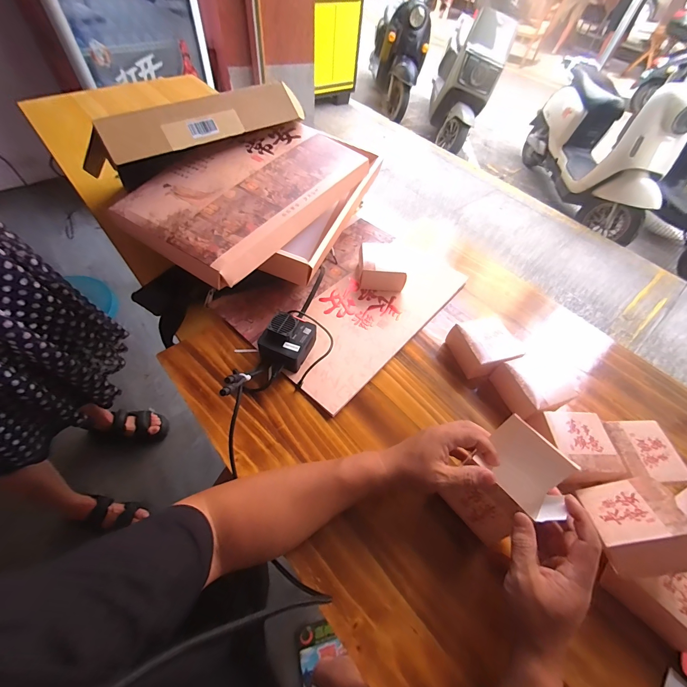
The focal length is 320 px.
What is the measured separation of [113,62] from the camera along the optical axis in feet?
4.947

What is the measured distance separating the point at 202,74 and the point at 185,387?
6.813 feet

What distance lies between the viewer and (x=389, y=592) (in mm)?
373

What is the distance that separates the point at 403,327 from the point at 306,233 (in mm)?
256

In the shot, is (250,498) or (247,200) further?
(247,200)

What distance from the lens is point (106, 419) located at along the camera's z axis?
109.5 centimetres

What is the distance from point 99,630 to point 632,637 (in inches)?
21.26

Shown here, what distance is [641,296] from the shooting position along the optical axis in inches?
79.78

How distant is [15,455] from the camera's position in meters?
0.670

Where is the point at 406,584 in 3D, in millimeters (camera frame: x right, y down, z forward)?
(75, 287, 380)

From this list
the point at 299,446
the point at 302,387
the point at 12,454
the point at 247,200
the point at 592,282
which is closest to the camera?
the point at 299,446

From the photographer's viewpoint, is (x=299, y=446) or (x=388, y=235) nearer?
(x=299, y=446)

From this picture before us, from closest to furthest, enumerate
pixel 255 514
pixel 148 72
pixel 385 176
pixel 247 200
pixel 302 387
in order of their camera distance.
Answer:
pixel 255 514, pixel 302 387, pixel 247 200, pixel 148 72, pixel 385 176

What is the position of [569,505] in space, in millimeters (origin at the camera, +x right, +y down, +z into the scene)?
(237, 170, 335)

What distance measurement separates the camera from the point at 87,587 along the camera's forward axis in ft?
0.695

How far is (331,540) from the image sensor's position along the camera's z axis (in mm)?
400

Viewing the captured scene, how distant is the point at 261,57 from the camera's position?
208.7 cm

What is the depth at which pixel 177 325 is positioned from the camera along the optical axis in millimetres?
592

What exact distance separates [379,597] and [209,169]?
74.0 centimetres

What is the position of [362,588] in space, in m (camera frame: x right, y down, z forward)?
(0.023, 0.288, 0.375)

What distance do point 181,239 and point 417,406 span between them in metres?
0.466

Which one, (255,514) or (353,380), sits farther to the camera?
(353,380)

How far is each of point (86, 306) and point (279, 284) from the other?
47.1 centimetres
